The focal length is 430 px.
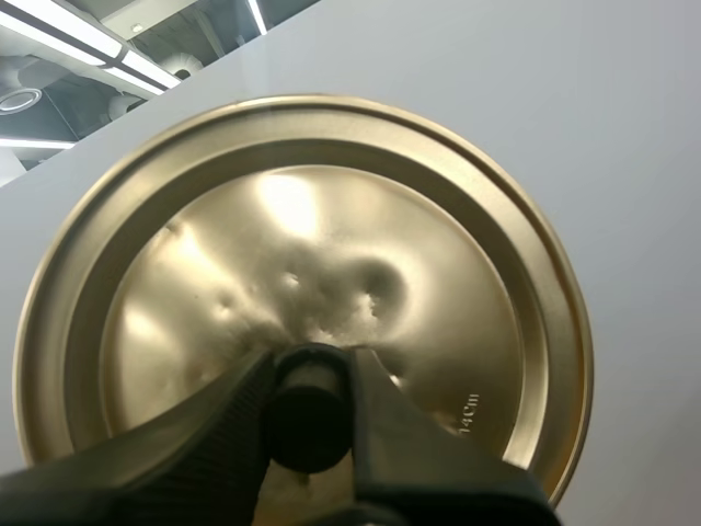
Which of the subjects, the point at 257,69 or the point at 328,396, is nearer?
the point at 328,396

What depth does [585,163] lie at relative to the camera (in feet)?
1.273

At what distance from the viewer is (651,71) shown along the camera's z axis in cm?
38.9

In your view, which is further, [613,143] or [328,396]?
[613,143]

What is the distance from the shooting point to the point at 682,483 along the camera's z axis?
417mm

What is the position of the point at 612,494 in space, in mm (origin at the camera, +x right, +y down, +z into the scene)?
(252, 231, 418)

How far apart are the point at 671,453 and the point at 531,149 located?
0.327 meters

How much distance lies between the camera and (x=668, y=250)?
1.288 ft

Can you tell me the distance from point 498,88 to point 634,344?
0.276 metres

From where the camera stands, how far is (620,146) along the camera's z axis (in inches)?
15.26

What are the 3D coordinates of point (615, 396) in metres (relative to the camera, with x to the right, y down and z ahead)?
(0.249, 0.131, 0.409)

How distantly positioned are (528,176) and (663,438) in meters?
0.291

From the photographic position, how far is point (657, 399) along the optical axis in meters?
0.411

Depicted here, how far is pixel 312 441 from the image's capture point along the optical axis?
10.7 centimetres

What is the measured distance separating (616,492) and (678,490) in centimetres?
6.1

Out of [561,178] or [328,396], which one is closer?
[328,396]

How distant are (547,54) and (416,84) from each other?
12.5cm

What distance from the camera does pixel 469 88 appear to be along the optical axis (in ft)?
1.289

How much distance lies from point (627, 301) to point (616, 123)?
0.166 meters

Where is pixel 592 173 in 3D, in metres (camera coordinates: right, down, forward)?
(0.215, -0.081, 0.388)

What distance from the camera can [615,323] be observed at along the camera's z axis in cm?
40.1
